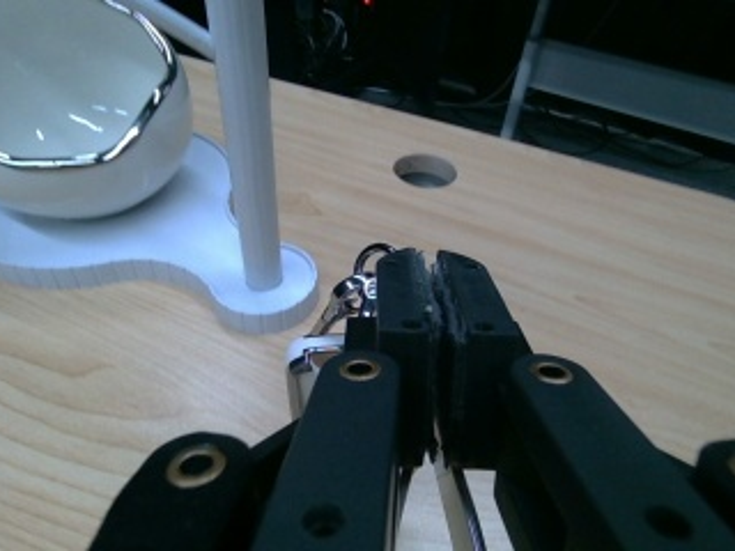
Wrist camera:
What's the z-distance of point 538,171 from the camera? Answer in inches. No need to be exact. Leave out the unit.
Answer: 16
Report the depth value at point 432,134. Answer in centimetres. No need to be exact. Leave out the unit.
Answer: 43
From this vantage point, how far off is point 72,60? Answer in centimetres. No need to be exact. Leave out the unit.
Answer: 31
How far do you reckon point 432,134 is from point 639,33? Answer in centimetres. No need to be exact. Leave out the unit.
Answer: 147
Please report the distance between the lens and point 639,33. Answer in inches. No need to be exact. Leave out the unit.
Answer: 59
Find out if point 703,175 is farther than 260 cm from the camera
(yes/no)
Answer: no
